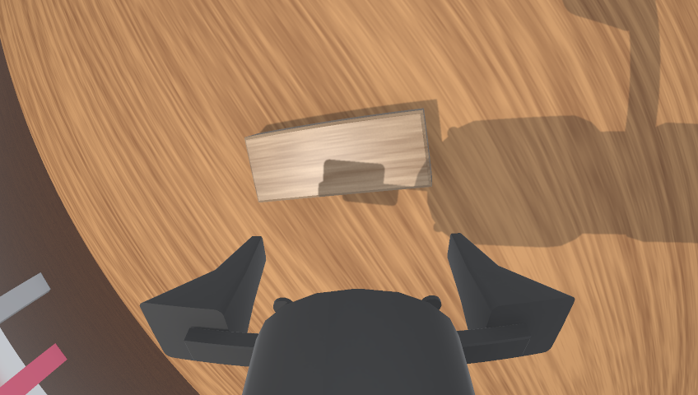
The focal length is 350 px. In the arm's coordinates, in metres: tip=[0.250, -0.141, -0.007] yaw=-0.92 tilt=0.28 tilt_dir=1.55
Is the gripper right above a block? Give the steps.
Block: pixel (342, 157)
Spot straight below the gripper: (377, 204)
Gap right in the picture: about -0.014 m
Gap up in the picture: about 0.028 m
Picture right, in the arm's axes = (cos(yaw), sin(yaw)) = (cos(-0.92), sin(-0.92)) = (0.606, -0.796)
Picture up, in the arm's axes = (-sin(yaw), cos(yaw)) = (0.796, 0.606)
Move = gap right * picture right + gap up * picture up = -0.014 * (0.606, -0.796) + 0.028 * (0.796, 0.606) = (0.014, 0.028) m
Goal = tip + move = (0.250, -0.141) + (0.014, 0.028) = (0.264, -0.113) m
Distance to move = sqrt(0.014^2 + 0.028^2) = 0.031 m
Lined up (within 0.02 m)? 0.031 >= 0.02, so no
